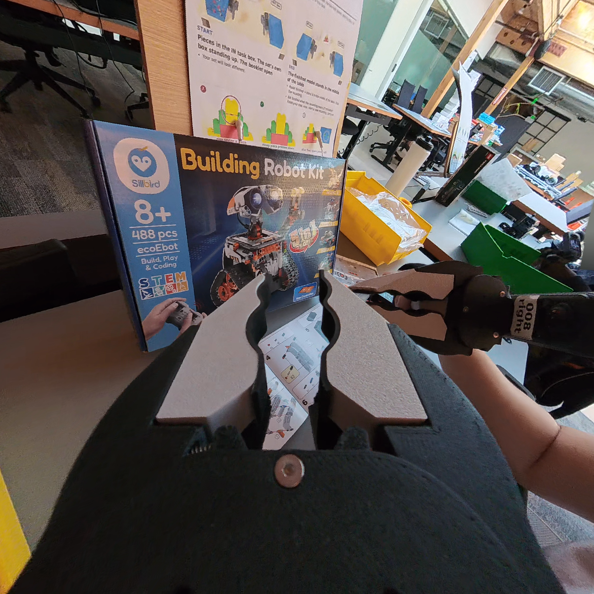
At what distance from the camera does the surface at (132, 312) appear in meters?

About 0.261 m.

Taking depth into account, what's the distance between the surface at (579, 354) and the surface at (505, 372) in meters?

About 0.470 m.

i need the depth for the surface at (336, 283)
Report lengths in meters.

About 0.119 m.

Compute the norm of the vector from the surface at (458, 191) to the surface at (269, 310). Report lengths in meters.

About 1.233 m.

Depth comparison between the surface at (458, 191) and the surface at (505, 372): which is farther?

The surface at (458, 191).

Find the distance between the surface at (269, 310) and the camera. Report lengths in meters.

About 0.389 m.

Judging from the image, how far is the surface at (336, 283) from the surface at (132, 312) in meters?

About 0.239 m.

